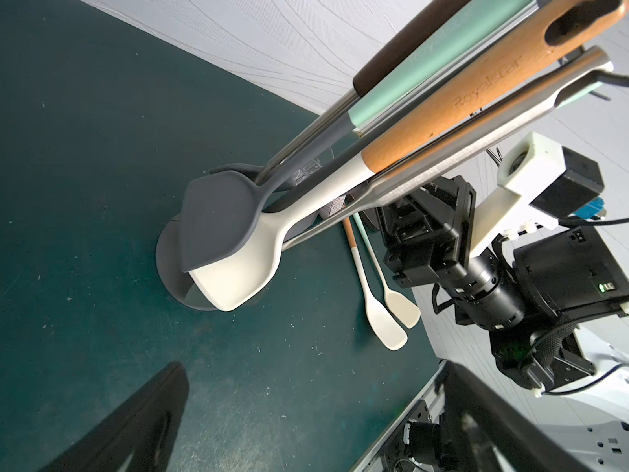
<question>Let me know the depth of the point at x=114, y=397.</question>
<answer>10.4 in.</answer>
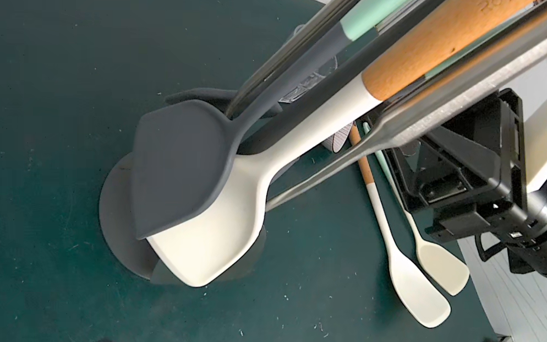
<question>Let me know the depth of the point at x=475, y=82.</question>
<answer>6.2 in.</answer>
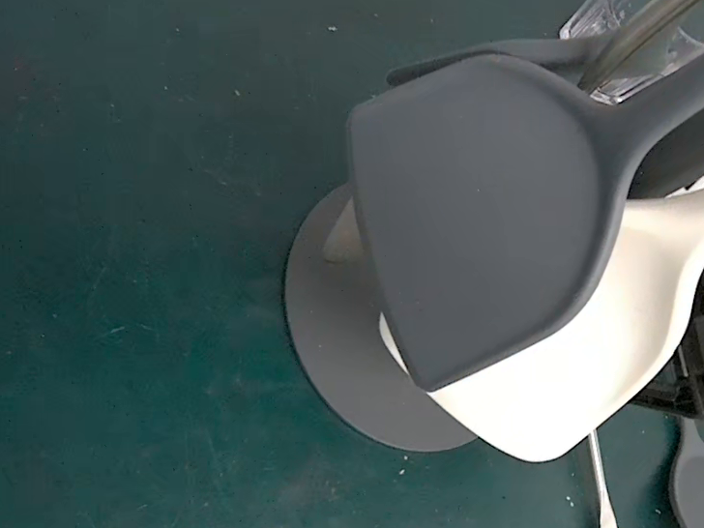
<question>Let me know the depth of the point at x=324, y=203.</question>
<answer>13.4 in.</answer>
